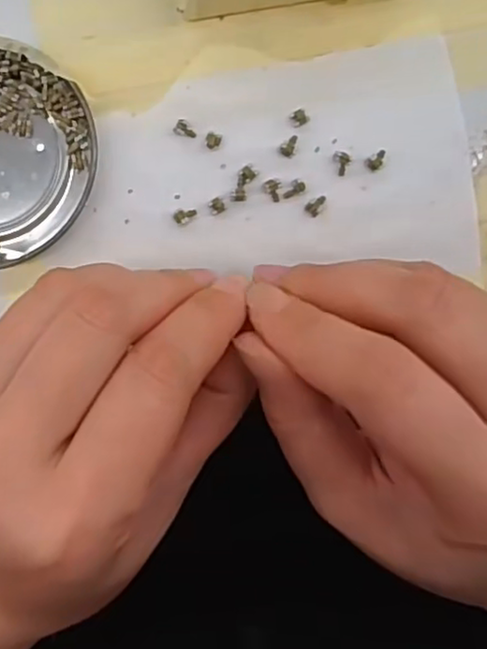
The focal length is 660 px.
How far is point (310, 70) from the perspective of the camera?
0.759 ft

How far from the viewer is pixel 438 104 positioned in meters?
0.240

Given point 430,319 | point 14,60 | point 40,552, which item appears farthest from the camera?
point 14,60

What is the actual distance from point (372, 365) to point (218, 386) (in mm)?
51

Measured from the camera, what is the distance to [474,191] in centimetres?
24.5

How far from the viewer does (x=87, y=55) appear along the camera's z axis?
22.2cm

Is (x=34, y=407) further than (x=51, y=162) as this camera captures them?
No

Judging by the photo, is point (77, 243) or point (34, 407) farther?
point (77, 243)

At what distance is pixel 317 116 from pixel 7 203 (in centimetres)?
11.6

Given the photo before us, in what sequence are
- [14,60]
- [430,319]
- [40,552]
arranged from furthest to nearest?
[14,60] > [430,319] > [40,552]

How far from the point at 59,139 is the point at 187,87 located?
50 millimetres

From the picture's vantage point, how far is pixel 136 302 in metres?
0.162

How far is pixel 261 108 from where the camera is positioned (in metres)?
0.231

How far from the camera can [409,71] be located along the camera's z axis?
0.236 metres

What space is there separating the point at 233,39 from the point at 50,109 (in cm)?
7.1

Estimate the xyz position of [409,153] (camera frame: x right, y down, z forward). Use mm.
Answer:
(59, -62, 240)

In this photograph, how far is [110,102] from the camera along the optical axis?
223 mm

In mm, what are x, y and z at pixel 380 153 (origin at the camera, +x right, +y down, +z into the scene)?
(49, -61, 237)

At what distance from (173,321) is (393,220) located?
0.109 meters

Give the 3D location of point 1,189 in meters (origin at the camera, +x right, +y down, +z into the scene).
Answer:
(-0.086, -0.047, 0.222)

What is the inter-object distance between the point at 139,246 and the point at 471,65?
0.445 feet

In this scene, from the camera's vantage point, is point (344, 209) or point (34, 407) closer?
point (34, 407)

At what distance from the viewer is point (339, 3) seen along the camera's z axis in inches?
9.07
